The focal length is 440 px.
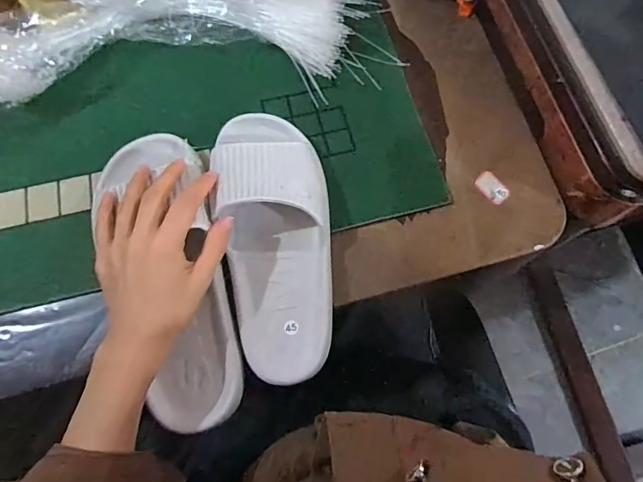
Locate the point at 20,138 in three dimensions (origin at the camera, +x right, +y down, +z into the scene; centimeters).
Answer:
(-33.4, -11.7, 52.0)

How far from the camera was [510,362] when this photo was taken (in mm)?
1129

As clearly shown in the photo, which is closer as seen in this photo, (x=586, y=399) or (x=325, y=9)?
(x=325, y=9)

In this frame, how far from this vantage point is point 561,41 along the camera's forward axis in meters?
0.400

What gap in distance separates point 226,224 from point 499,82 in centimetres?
36.1

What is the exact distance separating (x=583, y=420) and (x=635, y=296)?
13.65 inches

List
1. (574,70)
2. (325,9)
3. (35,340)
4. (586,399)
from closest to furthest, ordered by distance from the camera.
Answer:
(574,70)
(35,340)
(325,9)
(586,399)

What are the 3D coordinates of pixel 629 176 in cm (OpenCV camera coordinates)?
(27.9, -5.9, 37.2)

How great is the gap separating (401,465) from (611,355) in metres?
1.056

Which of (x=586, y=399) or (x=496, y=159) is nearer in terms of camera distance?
(x=496, y=159)

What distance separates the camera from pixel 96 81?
507 millimetres

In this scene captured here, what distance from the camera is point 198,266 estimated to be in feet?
1.231

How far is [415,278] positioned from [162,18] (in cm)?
41.6

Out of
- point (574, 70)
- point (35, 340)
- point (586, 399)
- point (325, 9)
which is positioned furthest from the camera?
point (586, 399)

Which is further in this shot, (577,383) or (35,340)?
(577,383)

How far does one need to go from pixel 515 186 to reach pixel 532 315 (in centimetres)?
79.2

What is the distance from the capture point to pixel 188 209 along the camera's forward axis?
0.381m

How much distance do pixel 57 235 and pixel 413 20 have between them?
49.3cm

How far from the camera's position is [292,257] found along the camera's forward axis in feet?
1.404

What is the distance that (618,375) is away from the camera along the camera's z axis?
42.95 inches

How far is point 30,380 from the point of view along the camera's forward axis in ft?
1.412

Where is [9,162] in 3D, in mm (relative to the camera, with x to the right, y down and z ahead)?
(-360, -94, 546)

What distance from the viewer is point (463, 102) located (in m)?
0.493
